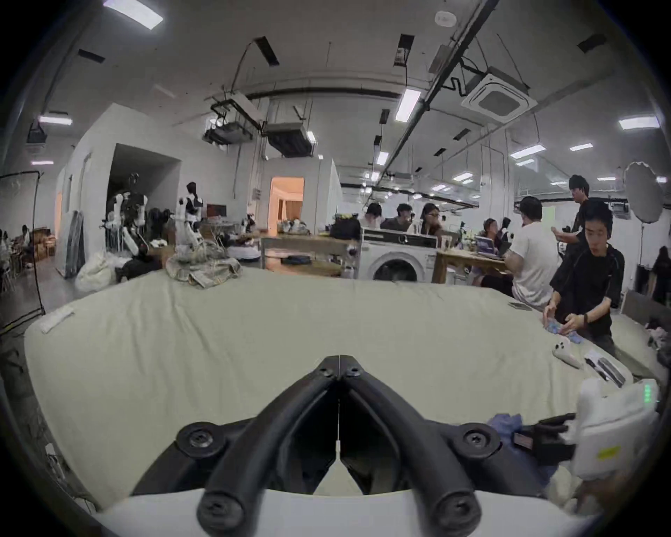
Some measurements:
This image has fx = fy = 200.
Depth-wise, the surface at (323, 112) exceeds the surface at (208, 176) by 1.28 metres.
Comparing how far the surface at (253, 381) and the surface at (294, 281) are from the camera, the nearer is the surface at (253, 381).
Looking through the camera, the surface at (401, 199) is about 7.90 metres away.
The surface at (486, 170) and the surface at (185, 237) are 8.65 metres apart.
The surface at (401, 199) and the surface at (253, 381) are 8.76 metres apart.
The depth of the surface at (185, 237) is 3.17 metres.
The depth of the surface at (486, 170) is 4.90 metres.
